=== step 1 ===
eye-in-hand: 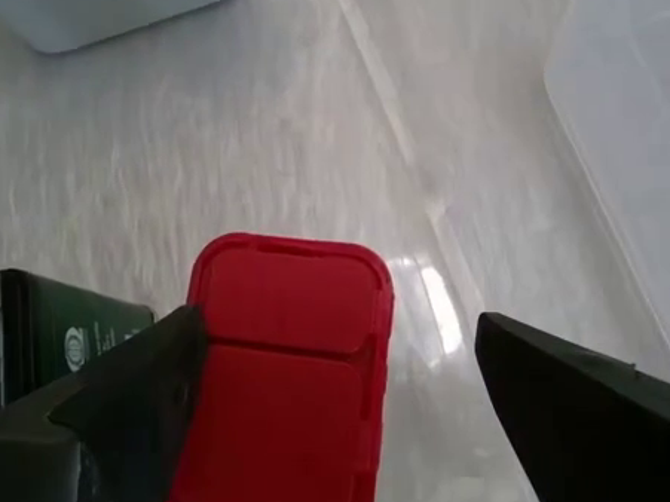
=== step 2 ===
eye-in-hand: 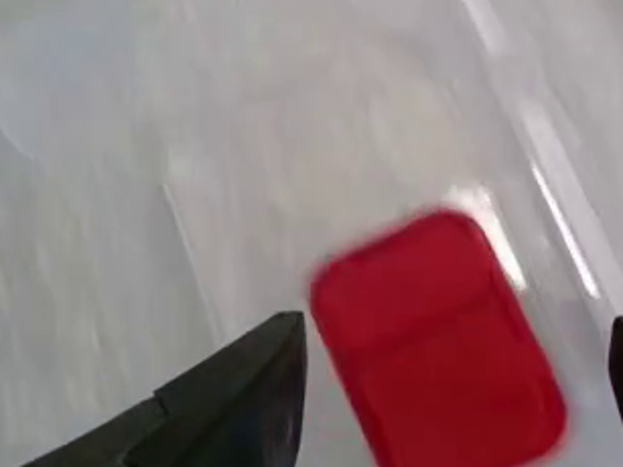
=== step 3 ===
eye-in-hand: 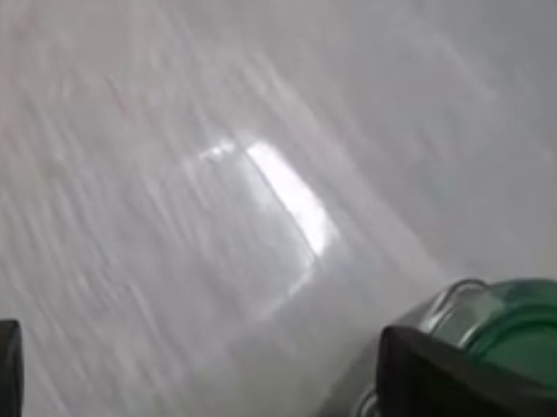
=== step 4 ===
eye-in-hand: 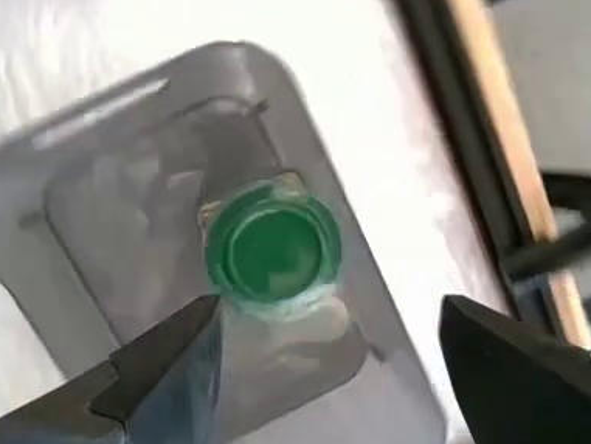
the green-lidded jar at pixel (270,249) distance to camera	152mm
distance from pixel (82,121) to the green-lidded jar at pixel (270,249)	148mm
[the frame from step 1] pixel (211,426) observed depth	104mm
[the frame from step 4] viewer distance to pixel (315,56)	260mm
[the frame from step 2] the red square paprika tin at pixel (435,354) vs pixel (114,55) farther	Pixel (114,55)
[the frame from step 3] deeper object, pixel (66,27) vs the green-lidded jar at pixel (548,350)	Pixel (66,27)
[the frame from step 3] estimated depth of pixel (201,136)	268mm
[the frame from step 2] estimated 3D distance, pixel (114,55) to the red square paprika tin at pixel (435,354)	219mm
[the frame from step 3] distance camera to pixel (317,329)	253mm
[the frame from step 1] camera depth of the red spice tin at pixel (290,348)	107mm
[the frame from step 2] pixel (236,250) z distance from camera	272mm
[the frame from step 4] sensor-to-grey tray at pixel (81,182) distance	251mm
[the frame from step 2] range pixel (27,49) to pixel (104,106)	52mm
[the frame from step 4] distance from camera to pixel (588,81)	1016mm
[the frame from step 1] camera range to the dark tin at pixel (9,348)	107mm
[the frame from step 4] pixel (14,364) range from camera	259mm
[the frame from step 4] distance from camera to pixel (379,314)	286mm
